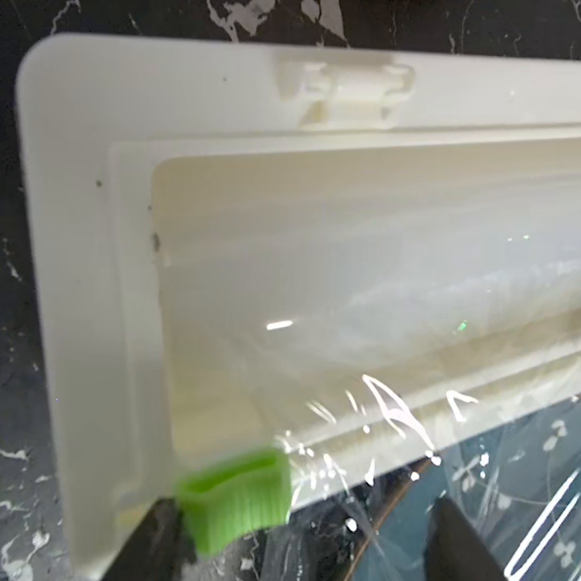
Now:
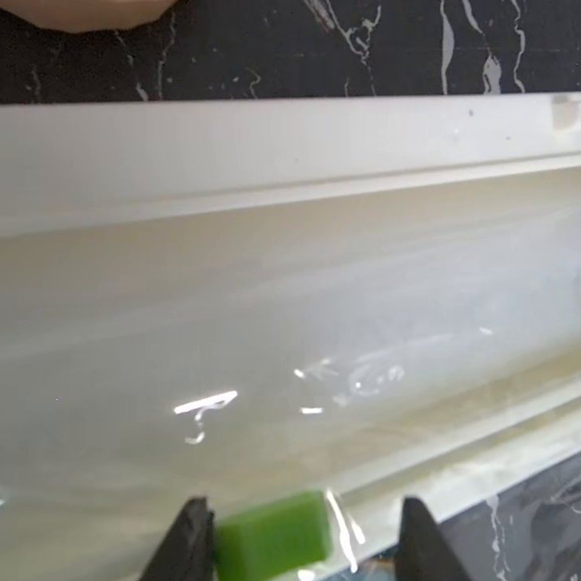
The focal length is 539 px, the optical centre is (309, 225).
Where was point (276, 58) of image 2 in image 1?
[531, 21]
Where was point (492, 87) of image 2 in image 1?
out of view
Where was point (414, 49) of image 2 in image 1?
out of view
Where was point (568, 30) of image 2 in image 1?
out of view
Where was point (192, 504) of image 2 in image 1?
on the gripper
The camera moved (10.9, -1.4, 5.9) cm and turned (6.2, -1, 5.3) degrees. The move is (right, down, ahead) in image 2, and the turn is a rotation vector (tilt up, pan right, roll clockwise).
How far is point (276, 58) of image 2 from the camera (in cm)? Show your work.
In image 1: (531, 21)
Lens distortion: small, but non-square pixels can throw off triangulation
Depth ~ 19.0 cm
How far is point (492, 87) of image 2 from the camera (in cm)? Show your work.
In image 1: out of view, so can't triangulate
Depth ~ 23.8 cm
